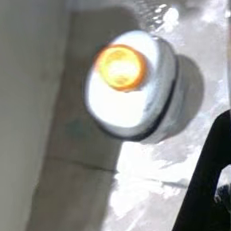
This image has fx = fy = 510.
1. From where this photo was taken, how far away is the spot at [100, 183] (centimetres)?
about 60.8 centimetres
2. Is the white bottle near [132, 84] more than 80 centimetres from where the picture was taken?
no
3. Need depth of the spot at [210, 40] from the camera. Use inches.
about 23.8 inches
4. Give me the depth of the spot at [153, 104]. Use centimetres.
about 39.0 centimetres
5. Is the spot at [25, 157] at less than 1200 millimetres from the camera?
yes
